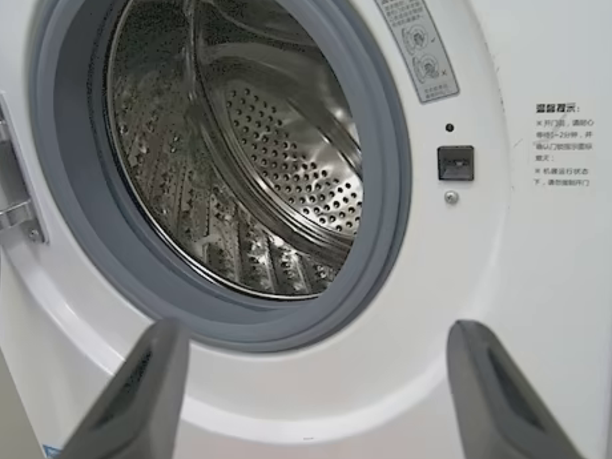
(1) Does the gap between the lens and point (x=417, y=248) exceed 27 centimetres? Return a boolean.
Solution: True
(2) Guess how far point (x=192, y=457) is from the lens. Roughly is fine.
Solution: 63 centimetres
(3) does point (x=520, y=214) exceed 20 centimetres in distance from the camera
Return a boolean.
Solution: True
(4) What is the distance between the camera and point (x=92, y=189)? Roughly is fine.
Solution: 63 centimetres
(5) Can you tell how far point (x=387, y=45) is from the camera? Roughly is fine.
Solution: 42 centimetres
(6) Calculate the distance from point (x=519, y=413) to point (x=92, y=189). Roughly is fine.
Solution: 59 centimetres
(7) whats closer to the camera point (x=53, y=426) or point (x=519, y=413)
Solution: Point (x=519, y=413)
